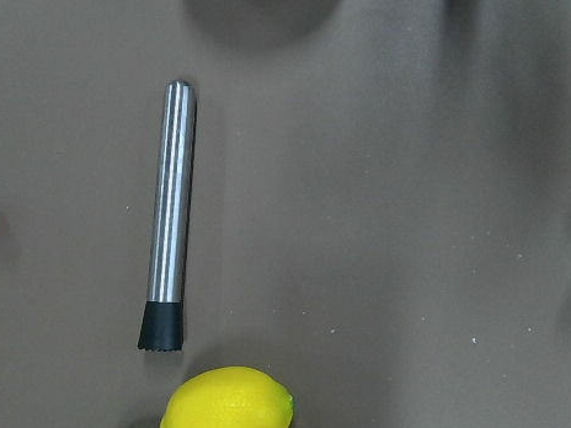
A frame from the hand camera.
Question: Estimate how far the lime at (224, 420) lies from the spot at (547, 124) in the physical scene.
Answer: 29.8 cm.

Question: Please tell me whether the spot at (236, 197) or the lime at (224, 420) is farther from the camera.
Answer: The spot at (236, 197).

Question: Not the pixel distance, the real one: how far is the spot at (236, 197) from the spot at (379, 39)?
Answer: 16.2 cm.

Question: From this vantage point, how far off is the spot at (379, 39)?
Answer: 43.3 cm.

Question: I'd like the distance from the camera to the spot at (351, 113).
Answer: 43.0 cm.

Question: Say the depth of the spot at (547, 124).
Answer: 40.0 cm.

Question: The spot at (327, 373) is how far from the camera?
Answer: 40.9 cm.

Question: Estimate how far from the lens the spot at (158, 306) is.
Answer: 41.6 cm.

